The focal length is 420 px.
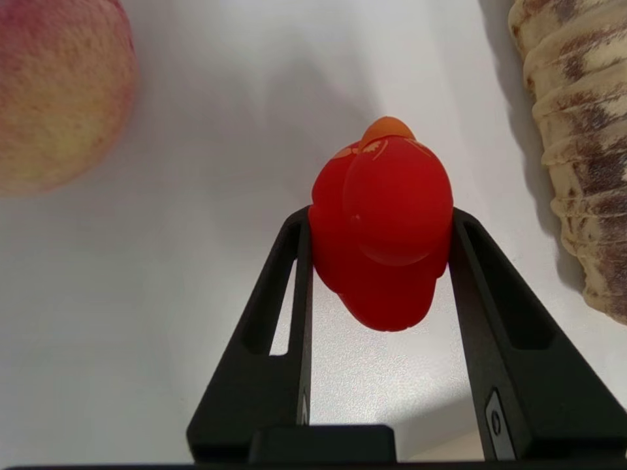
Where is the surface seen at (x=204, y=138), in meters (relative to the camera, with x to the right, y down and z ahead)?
(-0.036, -0.033, 0.146)

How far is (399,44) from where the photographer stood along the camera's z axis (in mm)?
148

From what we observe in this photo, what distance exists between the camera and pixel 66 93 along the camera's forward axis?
0.098 metres

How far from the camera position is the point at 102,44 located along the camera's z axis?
0.102 metres

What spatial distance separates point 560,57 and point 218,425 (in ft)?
0.453

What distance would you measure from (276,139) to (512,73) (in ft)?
0.299

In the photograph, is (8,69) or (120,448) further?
(120,448)

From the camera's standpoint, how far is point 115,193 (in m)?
0.145

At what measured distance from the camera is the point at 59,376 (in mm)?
148

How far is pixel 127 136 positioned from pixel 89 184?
0.020 meters

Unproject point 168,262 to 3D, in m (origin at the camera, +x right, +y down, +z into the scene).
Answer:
(-0.049, 0.009, 0.148)

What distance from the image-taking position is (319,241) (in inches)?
4.28

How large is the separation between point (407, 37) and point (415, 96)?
0.021 metres

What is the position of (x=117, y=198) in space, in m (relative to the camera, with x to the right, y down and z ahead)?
(-0.064, -0.012, 0.146)

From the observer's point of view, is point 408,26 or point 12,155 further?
point 408,26

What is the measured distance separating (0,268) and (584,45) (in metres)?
0.195

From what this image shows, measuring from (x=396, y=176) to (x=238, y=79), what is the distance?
7.8 centimetres

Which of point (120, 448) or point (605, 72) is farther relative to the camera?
point (120, 448)

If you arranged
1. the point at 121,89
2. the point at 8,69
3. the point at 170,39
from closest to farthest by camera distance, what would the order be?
the point at 8,69 < the point at 121,89 < the point at 170,39

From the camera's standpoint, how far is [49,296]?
0.479 feet

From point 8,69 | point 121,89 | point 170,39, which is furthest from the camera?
point 170,39

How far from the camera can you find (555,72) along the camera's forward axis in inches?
5.01

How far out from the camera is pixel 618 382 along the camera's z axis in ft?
0.536
